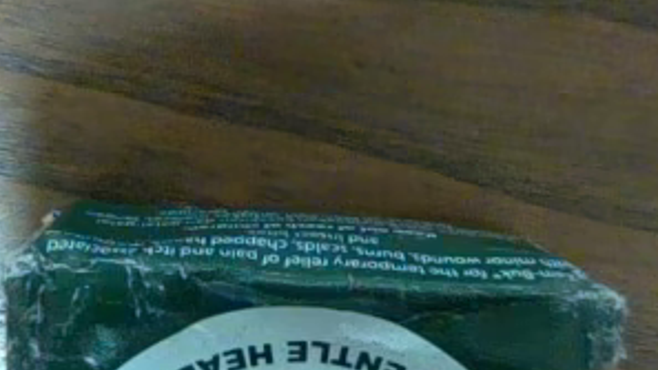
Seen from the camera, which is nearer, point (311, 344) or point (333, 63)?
point (311, 344)

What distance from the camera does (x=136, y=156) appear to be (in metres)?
0.091

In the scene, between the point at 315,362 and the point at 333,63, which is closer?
the point at 315,362

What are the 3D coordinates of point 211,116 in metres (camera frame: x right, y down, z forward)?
(-0.015, -0.009, 0.092)

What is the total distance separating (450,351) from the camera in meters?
0.074

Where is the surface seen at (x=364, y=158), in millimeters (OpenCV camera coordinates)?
(4, -3, 96)

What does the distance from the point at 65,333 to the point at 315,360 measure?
0.082ft

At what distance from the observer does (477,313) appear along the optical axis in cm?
7.4

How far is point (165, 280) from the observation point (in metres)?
0.070

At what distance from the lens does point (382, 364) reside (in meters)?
0.073

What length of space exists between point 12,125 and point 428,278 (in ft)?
0.180

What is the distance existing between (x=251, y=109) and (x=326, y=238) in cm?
2.0

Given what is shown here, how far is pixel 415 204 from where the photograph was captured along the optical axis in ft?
0.320

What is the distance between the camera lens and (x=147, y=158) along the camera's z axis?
9.1 centimetres

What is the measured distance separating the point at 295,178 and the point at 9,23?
4.1 cm

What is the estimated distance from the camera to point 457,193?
9.8 centimetres

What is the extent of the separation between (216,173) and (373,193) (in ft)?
0.069

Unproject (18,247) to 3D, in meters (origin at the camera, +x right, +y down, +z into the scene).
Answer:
(-0.041, 0.008, 0.091)

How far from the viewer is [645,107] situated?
0.328ft

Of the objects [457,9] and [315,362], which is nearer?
[315,362]
